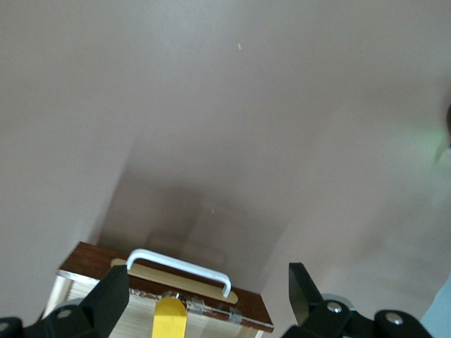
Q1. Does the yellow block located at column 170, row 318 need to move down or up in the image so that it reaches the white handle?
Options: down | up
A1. up

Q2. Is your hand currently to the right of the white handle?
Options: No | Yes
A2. Yes

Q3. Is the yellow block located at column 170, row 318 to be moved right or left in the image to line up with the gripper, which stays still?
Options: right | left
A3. right

